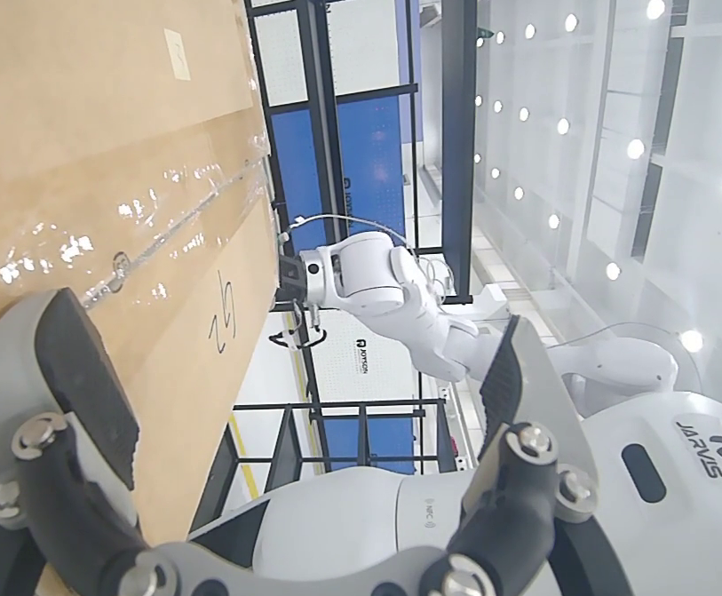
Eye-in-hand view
Using depth, how far is the surface at <707, 151> from the surface at <639, 276>?
A: 1.26 meters B: 2.08 meters
A
Tell me whether the surface at <639, 276> is closer to the camera than the surface at <421, 353>.
A: Yes B: No
B
If I'm looking through this camera, how far away is the surface at <690, 282>?
A: 4.00 meters B: 2.53 meters
A
Tell me how far into the scene the surface at <558, 268> sits, measured from the camera.
A: 5.38 meters B: 10.84 meters
A
For this image, determine the depth of the surface at <412, 559>.
A: 0.02 meters B: 0.01 meters C: 0.04 meters D: 0.06 meters
D
Going by depth from the camera, is the surface at <707, 151> the nearer one relative to the surface at <637, 145>?
A: No B: Yes
B
